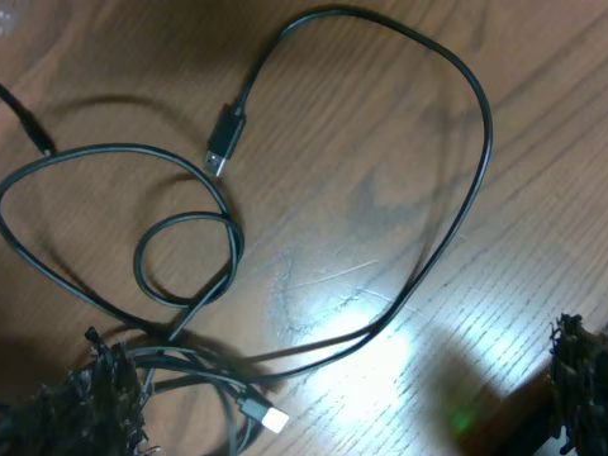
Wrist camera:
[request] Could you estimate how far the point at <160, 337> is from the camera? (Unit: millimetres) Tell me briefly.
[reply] The distance from the camera to the point at <160, 337> is 287 millimetres.
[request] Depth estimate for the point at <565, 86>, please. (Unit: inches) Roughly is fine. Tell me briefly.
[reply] The point at <565, 86> appears at a camera distance of 10 inches.
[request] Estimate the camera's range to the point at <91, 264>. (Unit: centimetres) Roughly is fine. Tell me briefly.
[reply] Relative to the camera, the point at <91, 264> sits at a depth of 28 centimetres.
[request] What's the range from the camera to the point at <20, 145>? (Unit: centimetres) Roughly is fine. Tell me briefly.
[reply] In this image, the depth of the point at <20, 145> is roughly 27 centimetres.
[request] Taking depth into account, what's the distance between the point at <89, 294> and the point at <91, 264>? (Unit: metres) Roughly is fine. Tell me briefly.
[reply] Straight-line distance, the point at <89, 294> to the point at <91, 264>: 0.02 metres.
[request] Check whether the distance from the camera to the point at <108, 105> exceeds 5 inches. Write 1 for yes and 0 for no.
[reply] 1
